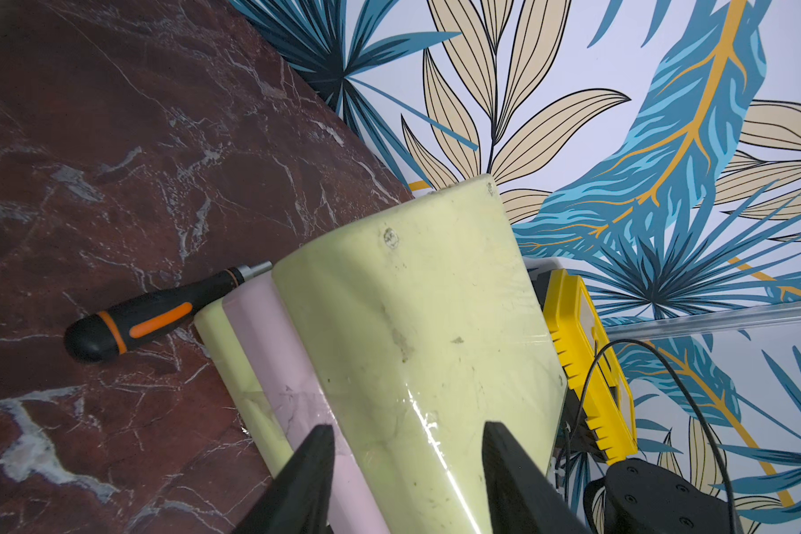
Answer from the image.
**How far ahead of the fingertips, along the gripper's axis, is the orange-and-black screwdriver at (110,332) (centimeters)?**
Roughly 10 centimeters ahead of the tips.

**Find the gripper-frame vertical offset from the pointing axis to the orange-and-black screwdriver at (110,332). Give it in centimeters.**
The gripper should go 4 centimeters down.

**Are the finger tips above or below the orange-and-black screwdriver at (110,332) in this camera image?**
In the camera image, the finger tips are below the orange-and-black screwdriver at (110,332).

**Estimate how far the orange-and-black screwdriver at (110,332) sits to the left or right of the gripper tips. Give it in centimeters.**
Best guess: 21 centimeters to the left.

